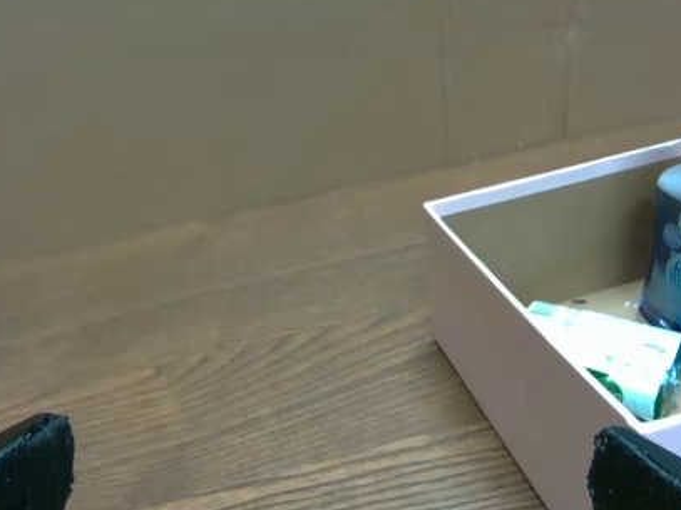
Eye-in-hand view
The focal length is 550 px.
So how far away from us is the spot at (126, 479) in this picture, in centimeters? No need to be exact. Its depth is about 31 cm.
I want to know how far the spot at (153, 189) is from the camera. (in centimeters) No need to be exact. The spot at (153, 189) sits about 59 cm away.
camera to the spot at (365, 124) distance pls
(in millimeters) 599 mm or so.
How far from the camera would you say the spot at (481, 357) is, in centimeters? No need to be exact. 29 cm.
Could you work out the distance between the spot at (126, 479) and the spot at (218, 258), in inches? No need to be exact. Roughly 10 in in a straight line.
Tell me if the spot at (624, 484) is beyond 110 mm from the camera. nope
